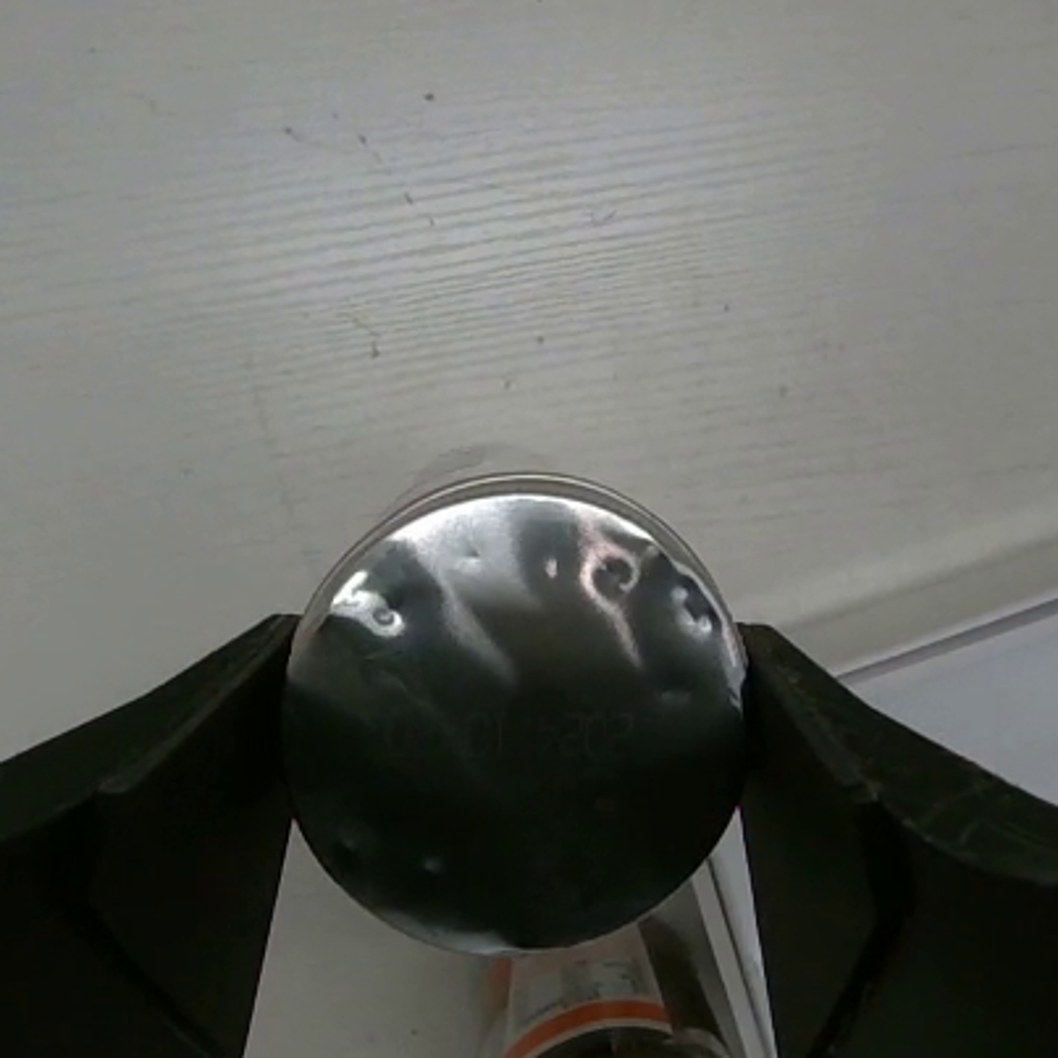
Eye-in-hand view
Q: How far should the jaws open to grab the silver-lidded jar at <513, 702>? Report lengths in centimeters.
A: 5.7 cm
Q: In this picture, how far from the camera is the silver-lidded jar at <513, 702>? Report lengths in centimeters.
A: 12.0 cm
